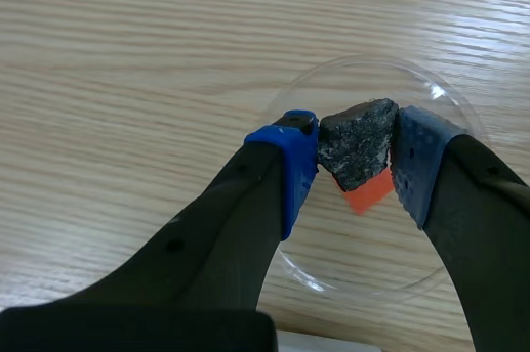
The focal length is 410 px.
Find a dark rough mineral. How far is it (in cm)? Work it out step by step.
Pixel: (355, 134)
Opposite edges: (318, 161), (390, 133)
Size in pixels = sqrt((390 - 318)^2 + (161 - 133)^2) = 77 px
Physical size ≈ 2.6 cm
Distance from the camera = focal length * physical size / size in pixels = 410 * 2.6 / 77 = 13.8 cm
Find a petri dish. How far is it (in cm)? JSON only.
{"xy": [349, 256], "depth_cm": 15.9}
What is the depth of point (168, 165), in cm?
16.5
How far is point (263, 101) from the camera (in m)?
0.165
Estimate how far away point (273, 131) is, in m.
0.116
